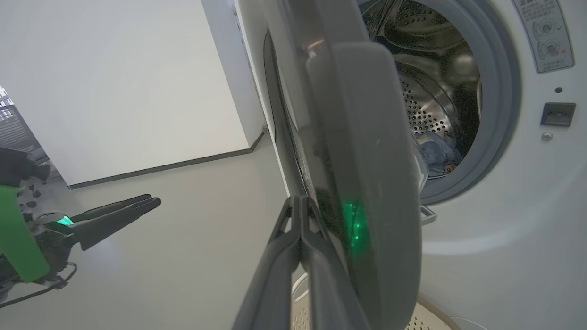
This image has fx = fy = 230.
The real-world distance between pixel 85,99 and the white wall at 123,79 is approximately 0.35 metres.
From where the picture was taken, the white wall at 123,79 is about 1.60 metres away.
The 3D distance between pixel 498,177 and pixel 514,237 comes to 0.07 metres.
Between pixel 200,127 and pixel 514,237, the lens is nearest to pixel 514,237.
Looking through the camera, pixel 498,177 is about 0.25 metres away.
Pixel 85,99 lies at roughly 1.63 metres from the camera.
